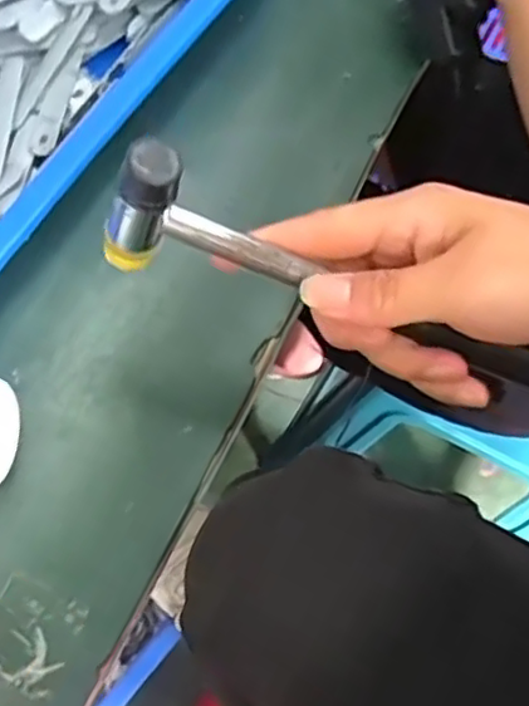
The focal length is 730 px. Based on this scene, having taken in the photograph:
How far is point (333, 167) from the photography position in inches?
19.31

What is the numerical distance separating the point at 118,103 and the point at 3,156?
0.075 metres

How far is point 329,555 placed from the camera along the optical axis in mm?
271

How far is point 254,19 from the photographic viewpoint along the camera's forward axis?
523mm

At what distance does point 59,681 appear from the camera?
344mm

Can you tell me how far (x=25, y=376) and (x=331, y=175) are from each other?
22.7cm

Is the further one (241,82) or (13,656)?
(241,82)

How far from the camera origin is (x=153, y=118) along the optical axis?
0.459 meters

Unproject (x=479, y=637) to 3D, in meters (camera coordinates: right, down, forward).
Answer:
(0.083, 0.113, 0.287)

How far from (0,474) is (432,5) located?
38.8 cm

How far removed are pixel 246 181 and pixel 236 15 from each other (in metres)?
0.129

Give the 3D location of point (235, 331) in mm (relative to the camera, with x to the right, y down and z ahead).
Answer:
(-19, -10, 437)

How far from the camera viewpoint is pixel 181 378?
16.64 inches

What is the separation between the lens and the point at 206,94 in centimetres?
48.0

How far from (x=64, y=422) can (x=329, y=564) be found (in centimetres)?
19.1

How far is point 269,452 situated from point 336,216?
946mm

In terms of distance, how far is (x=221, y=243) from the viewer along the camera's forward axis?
0.317m

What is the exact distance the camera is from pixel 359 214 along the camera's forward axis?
31.9 centimetres

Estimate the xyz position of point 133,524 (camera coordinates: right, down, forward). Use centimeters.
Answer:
(-7.1, 9.3, 38.0)
